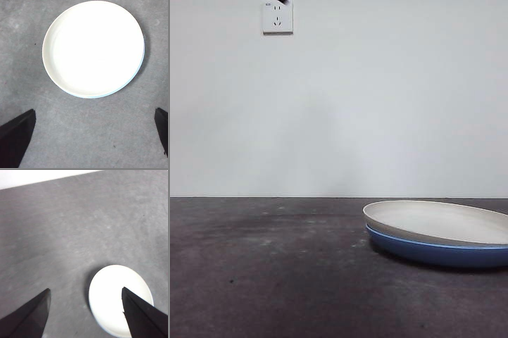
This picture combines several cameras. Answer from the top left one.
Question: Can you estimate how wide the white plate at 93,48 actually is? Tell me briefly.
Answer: Something like 0.213 m.

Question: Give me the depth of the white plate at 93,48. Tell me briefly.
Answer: Looks like 0.384 m.

